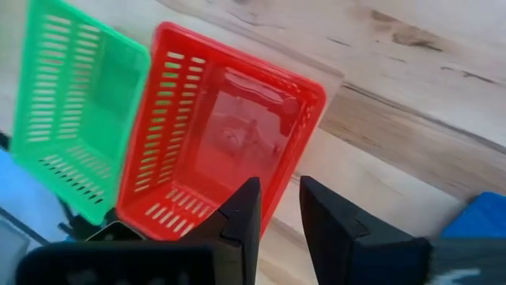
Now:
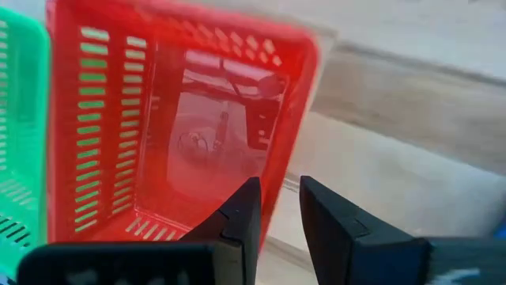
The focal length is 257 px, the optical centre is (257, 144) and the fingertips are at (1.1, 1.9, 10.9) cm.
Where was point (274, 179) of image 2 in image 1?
[283, 175]
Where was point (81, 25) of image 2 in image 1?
[169, 51]
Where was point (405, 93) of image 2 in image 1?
[387, 126]
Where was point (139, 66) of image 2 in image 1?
[196, 78]
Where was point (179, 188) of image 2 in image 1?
[209, 170]
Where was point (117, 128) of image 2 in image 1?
[174, 121]
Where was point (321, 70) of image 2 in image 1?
[328, 104]
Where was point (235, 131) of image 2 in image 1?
[259, 135]
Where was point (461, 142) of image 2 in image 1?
[423, 167]
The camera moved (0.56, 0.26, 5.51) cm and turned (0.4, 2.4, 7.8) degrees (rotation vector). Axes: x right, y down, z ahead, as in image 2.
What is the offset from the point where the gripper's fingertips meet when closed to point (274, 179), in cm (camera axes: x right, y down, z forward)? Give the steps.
Same point in image 1: (283, 175)
Lens distortion: small
Corrected for the turn = (283, 175) rotated by (-0.4, -2.4, -7.8) degrees = (276, 174)
Shift in y = 174 - 179 = -5 px, too small to triangulate
Depth by eye: about 14.5 cm
Right of the camera = (x - centre x) * depth / focal length = (274 - 257) * 14.5 / 257 = 1.0 cm
Down from the camera = (y - centre y) * depth / focal length = (179 - 144) * 14.5 / 257 = 2.0 cm
From the fingertips = (right, down, depth) - fingertips = (1.0, 2.0, 14.5) - (1.1, 1.9, 10.9) = (-0.1, 0.1, 3.6) cm
Between the fingers? no
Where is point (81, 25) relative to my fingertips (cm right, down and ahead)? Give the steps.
Same point in image 1: (169, 51)
Lens distortion: small
Corrected for the turn = (169, 51) rotated by (-0.4, -2.4, -7.8) degrees = (145, 65)
Shift in x = 145 - 81 = 64 px
Pixels from centre = 145 - 257 = -112 px
Depth = (focal length * move right - pixels from centre * move ahead) / shift = (257 * 0.56 - (-112) * 5.51) / 64 = (143.92 - (-617.12)) / 64 = 761.04 / 64 = 11.9 cm
Right of the camera: about -8.3 cm
Down from the camera: about -5.6 cm
From the fingertips = (right, down, depth) - fingertips = (-8.3, -5.6, 11.9) - (1.1, 1.9, 10.9) = (-9.4, -7.5, 1.0) cm
Between the fingers? no
